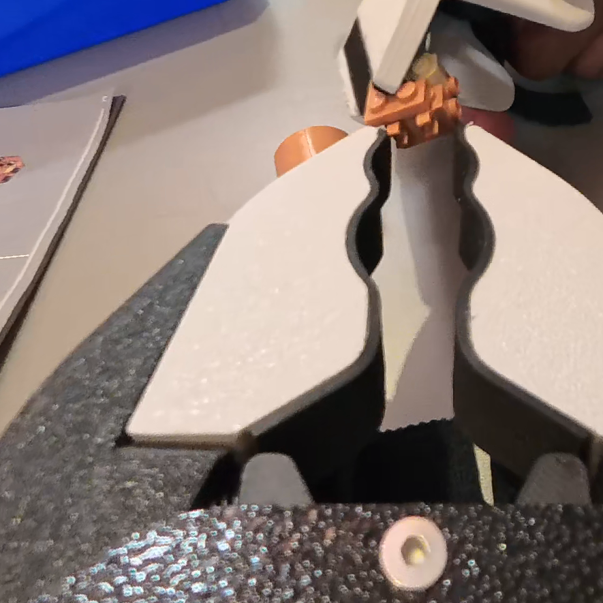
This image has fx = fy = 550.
Q: does point (0, 134) exceed 17 cm in distance from the camera
Reply YES or NO.
A: YES
Q: Which has the larger depth value, the studded assembly at (413, 110) or point (194, 437)?
A: the studded assembly at (413, 110)
Q: Is the distance from the camera to point (283, 253) greater than the distance to point (0, 359)? Reply YES or NO.
A: NO
Q: Can you tell me which is farther away, point (393, 329) or point (140, 433)?
A: point (393, 329)
Q: What's the camera depth reading for point (223, 37), in centimeters?
A: 29.5 cm
Q: Estimate how far point (194, 437) lies from the studded assembly at (413, 110) in the physical scene. Report lengths in centimeters.
A: 8.3 cm
